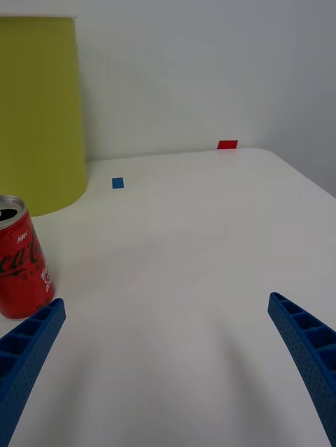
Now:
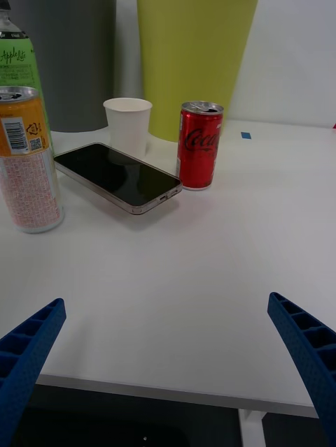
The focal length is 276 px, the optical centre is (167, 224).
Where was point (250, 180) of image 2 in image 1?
[115, 269]
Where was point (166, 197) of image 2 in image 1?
out of view
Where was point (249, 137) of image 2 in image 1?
[121, 184]
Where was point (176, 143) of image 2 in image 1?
hidden
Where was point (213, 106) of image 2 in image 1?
[12, 203]
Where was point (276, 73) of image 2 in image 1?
[137, 101]
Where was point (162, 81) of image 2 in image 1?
out of view
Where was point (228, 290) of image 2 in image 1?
out of view
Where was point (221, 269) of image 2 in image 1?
out of view
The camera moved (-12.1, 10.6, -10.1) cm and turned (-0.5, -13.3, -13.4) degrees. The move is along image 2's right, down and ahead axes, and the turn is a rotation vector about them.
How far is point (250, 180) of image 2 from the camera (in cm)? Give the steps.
Match in image 1: (115, 269)
Lens distortion: small
Without the rotation = (115, 269) rotated by (0.5, 13.3, 13.4) degrees = (171, 260)
Shift in y = 260 - 180 = 80 px
Pixels from centre = 260 - 224 = 36 px
Depth = (focal length * move down - pixels from centre * move ahead) / shift = (276 * 10.6 - 36 * (-10.1)) / 80 = (2925.6 - (-363.6)) / 80 = 3289.2 / 80 = 41.1 cm
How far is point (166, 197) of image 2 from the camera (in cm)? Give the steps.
Match in image 1: out of view, so can't triangulate
Estimated depth: about 30.1 cm
